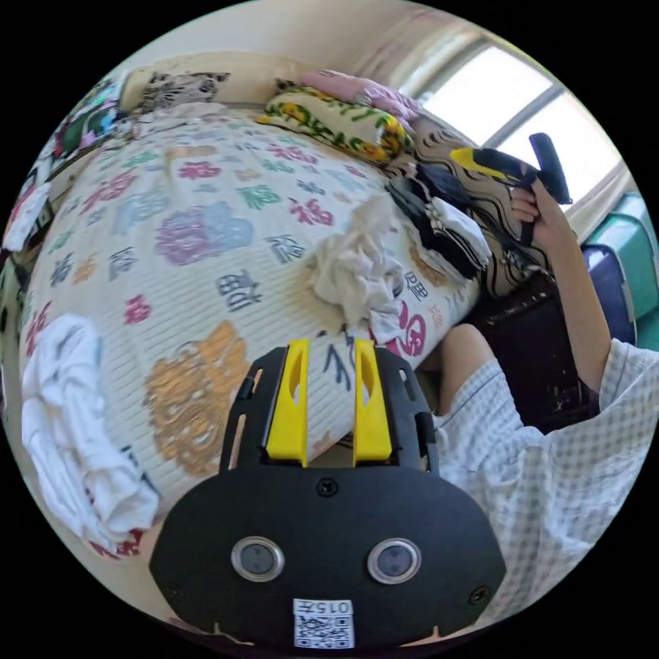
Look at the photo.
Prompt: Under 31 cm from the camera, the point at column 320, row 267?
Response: No

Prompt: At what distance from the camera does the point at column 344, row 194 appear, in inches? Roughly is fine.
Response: Its depth is about 30 in.

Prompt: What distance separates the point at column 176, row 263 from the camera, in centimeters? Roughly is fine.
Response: The depth is 34 cm.

